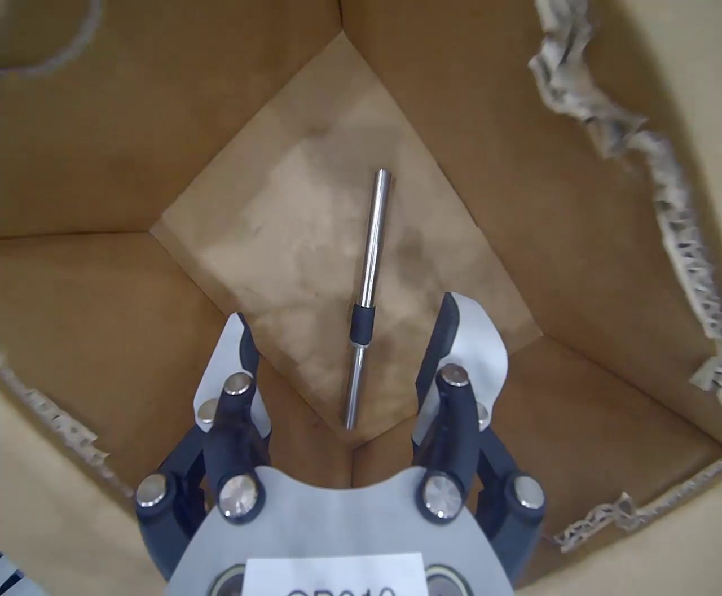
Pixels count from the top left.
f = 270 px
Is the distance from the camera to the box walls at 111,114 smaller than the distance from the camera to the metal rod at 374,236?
yes
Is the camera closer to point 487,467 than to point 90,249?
yes
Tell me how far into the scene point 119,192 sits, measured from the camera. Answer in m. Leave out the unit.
0.174
